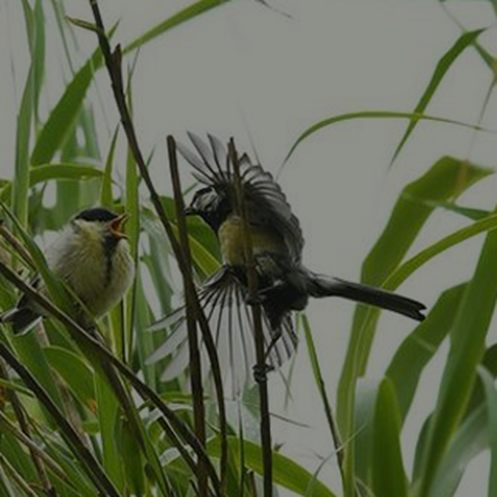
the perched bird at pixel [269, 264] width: 4.7 inches
